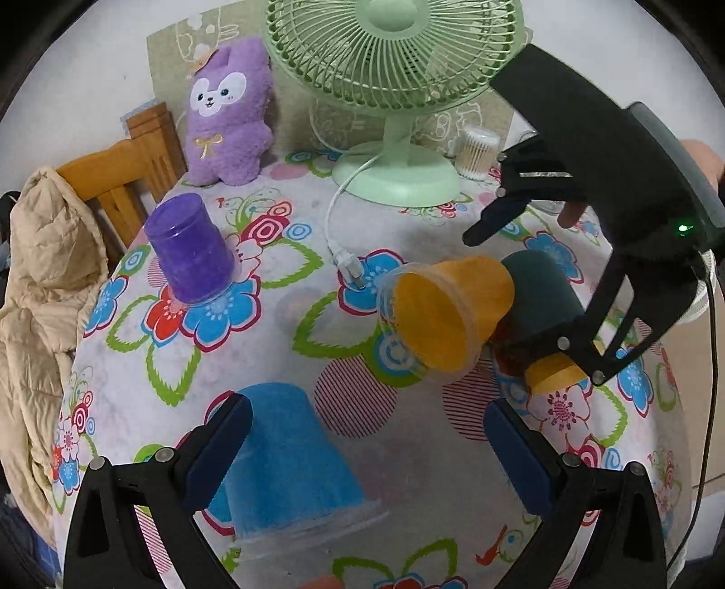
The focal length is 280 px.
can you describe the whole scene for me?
several coloured cups are spread over a table covered in a floral cloth, with a pale green fan and a purple plush toy towards the back. a black gripper comes in from the right around some of the cups, and two more black fingers reach up from the bottom edge. a wooden chair with something beige and quilted on it is off to the left.

What's the camera depth reading for the purple cup at pixel (193,249)?
about 17.7 cm

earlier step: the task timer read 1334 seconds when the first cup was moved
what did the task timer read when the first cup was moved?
it read 1334 seconds.

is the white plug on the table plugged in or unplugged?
unplugged

How much further from the lens than the green desk fan at pixel (399,82) is the purple plush toy at pixel (229,118)?
about 9.0 cm

In three-dimensional space, how far apart are the purple plush toy at pixel (229,118) and pixel (281,137)?
about 12.7 cm

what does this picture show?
a table with a flowery cloth, with colourful cups, a green fan and a purple plush toy on it, and black grippers reaching in.

